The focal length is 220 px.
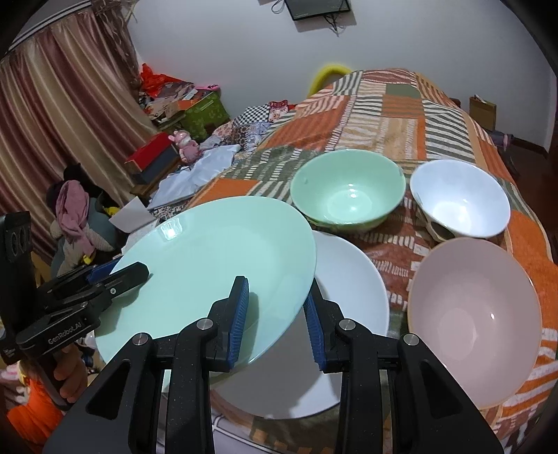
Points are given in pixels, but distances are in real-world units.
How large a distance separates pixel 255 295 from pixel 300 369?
93mm

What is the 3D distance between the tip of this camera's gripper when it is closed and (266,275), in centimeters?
1.1

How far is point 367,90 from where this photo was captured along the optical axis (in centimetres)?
49.7

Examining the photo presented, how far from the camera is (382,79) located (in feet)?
1.66

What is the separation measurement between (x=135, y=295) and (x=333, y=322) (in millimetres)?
157

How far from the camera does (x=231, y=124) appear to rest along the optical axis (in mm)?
1127

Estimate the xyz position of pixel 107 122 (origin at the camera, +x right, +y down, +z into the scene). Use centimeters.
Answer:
(-134.0, -88.5, 119.3)

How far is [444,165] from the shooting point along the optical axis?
0.22 m

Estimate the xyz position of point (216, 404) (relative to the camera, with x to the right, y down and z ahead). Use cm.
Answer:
(-6.0, 18.3, 17.0)

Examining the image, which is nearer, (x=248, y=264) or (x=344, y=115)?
(x=248, y=264)

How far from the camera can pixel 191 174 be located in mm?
896

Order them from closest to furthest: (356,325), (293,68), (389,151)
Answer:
(356,325) → (389,151) → (293,68)

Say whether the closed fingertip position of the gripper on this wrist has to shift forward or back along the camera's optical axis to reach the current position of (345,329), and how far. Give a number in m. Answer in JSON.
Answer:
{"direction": "back", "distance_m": 0.057}

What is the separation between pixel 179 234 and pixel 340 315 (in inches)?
6.39

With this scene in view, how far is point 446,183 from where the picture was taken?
0.23m

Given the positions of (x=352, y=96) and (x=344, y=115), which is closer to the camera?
(x=344, y=115)

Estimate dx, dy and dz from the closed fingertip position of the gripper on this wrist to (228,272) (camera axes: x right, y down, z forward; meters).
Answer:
(-0.032, -0.008, 0.019)

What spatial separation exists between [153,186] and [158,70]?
4.916 feet

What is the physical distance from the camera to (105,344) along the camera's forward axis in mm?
109

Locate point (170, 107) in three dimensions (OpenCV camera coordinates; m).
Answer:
(-0.789, -0.961, 1.323)

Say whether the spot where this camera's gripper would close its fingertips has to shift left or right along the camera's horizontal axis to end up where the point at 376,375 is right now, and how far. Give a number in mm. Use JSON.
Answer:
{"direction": "right", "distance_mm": 30}

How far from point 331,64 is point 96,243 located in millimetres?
1897

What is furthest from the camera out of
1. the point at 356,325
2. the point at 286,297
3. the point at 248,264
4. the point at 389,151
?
the point at 389,151

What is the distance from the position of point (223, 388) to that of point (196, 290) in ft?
0.34

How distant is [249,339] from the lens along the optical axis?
97 mm

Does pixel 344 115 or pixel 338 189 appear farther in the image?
pixel 344 115

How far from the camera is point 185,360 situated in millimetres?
57
